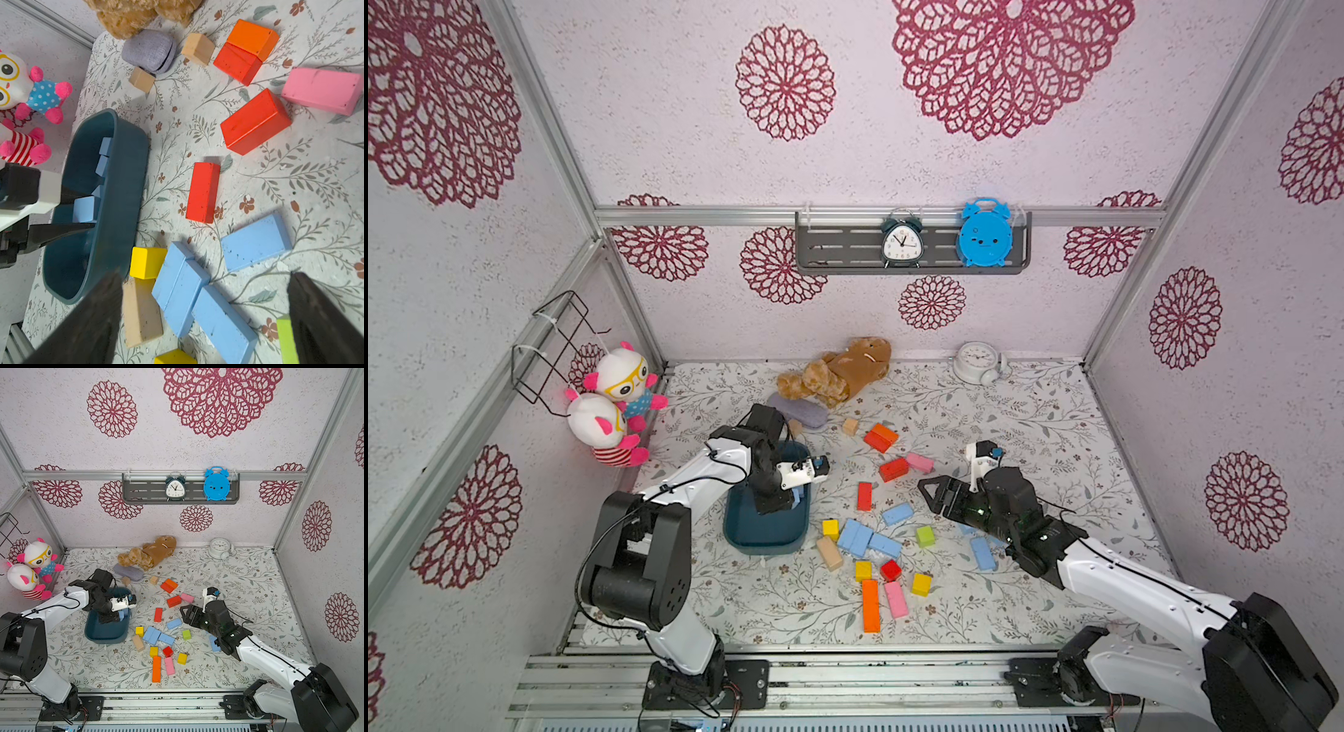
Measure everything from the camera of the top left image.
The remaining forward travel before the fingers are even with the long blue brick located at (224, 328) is 6.2 cm.
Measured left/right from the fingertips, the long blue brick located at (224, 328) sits 1.5 cm right.
